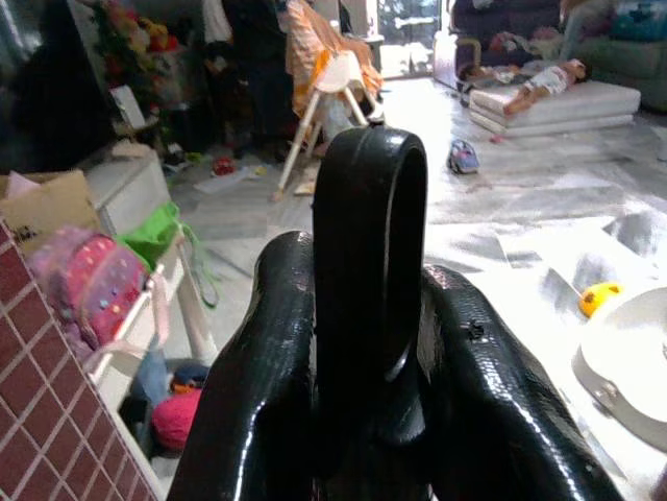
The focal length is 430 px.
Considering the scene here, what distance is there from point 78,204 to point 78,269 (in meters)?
0.225

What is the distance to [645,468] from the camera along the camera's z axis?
2.721ft

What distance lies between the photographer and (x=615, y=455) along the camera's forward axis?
85.5 cm

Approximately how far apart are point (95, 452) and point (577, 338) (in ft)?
3.657

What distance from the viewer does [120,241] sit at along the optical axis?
914mm

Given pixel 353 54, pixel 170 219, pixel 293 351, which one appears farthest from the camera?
pixel 353 54

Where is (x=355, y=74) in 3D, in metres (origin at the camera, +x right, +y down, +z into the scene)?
(0.084, -0.745, 1.799)

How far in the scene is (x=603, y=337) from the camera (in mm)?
1004

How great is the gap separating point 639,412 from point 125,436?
995 mm

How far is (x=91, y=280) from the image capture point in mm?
719

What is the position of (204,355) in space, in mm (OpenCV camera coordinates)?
(-350, 281, 1126)

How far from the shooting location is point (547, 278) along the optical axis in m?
1.349

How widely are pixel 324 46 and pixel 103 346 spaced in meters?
1.535

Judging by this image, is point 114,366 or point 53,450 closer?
point 53,450

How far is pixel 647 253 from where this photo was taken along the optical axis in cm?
139.8

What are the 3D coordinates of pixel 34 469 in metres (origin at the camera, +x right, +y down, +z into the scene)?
(-0.307, 0.223, 0.431)

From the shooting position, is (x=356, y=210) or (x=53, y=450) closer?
(x=356, y=210)

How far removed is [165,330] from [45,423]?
0.408m

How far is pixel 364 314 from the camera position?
6.8 cm

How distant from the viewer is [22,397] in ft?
1.384

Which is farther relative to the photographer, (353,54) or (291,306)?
(353,54)

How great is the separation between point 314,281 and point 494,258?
1505 mm

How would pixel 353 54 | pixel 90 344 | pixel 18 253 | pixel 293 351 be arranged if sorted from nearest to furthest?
pixel 293 351, pixel 18 253, pixel 90 344, pixel 353 54
